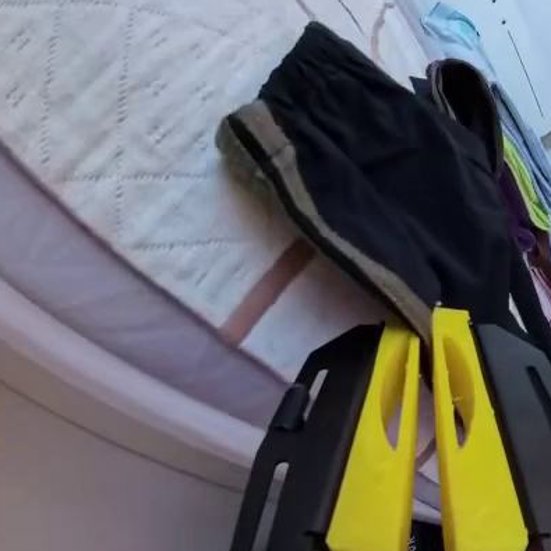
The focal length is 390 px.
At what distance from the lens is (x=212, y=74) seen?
9.04 inches

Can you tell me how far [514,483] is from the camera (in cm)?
5.8

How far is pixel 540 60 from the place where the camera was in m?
2.246

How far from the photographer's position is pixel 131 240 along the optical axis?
19.7 cm

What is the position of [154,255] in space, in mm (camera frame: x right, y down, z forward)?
(-63, -10, 204)

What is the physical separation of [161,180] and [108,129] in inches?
1.51

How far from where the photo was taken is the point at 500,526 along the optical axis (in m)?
0.051

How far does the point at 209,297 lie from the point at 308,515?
0.537 feet

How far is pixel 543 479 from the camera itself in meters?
0.055

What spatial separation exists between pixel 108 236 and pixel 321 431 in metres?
0.151

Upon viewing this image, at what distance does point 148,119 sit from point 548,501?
226 mm

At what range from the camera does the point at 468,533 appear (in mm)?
53

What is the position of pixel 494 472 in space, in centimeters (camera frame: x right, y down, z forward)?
(4.0, 3.9, 6.1)

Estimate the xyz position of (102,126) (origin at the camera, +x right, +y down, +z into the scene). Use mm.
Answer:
(-88, -71, 184)

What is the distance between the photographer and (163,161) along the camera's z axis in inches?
8.13

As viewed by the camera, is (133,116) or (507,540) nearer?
(507,540)

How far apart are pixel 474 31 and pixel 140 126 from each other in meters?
2.886

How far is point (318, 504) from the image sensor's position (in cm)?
6.6
